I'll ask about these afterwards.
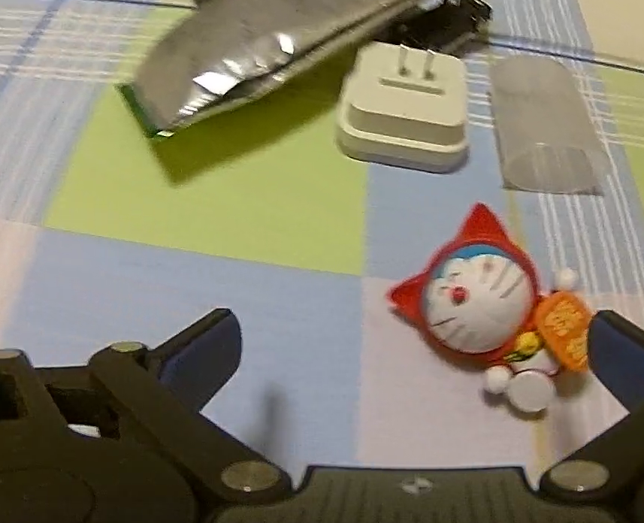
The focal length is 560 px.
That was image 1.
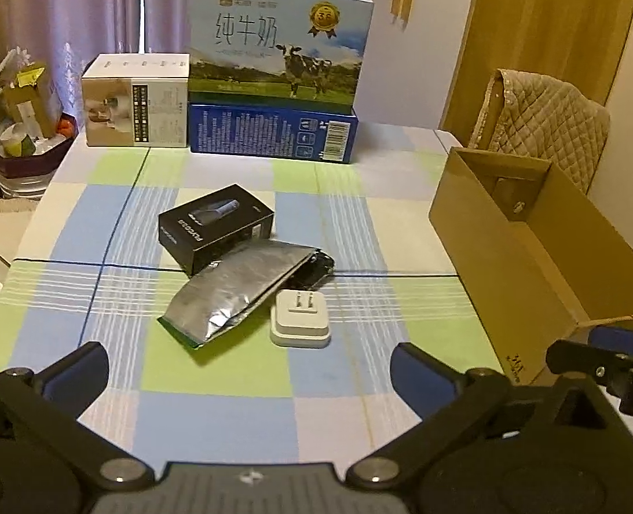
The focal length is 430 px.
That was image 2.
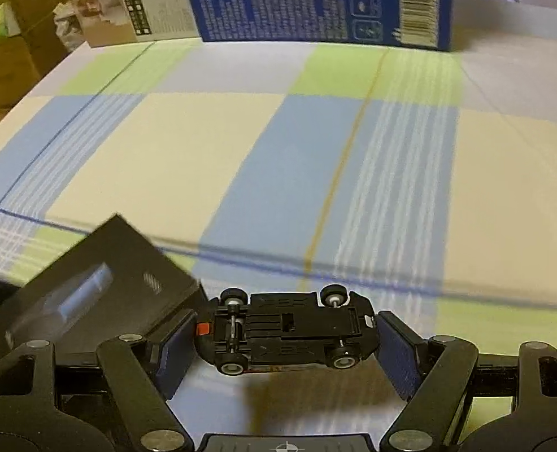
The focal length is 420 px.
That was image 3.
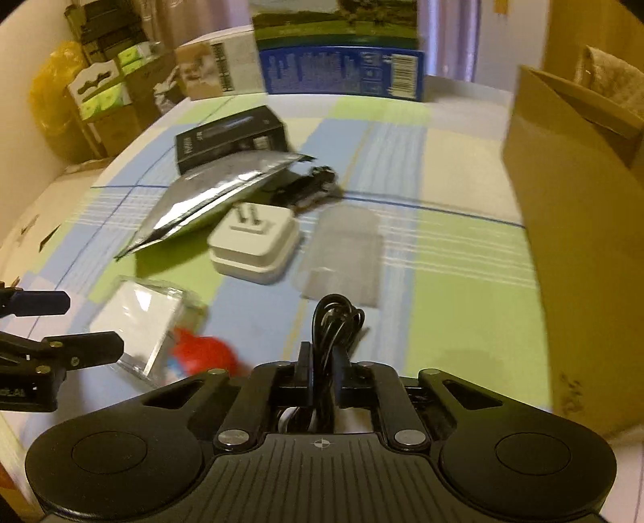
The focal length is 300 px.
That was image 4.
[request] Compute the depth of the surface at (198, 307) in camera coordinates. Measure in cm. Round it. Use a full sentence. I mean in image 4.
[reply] Measured from the camera, the surface at (198, 307) is 22 cm away.
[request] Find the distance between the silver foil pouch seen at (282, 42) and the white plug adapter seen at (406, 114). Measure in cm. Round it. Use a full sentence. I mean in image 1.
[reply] The 3D distance between the silver foil pouch seen at (282, 42) and the white plug adapter seen at (406, 114) comes to 7 cm.
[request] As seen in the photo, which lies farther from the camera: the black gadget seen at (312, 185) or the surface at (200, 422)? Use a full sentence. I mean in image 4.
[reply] Seen from the camera, of the black gadget seen at (312, 185) and the surface at (200, 422) the further one is the black gadget seen at (312, 185).
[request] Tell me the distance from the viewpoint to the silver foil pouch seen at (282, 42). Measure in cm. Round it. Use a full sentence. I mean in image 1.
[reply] From where the picture was taken, the silver foil pouch seen at (282, 42) is about 25 cm away.
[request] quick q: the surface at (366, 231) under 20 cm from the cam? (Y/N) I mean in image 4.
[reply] N
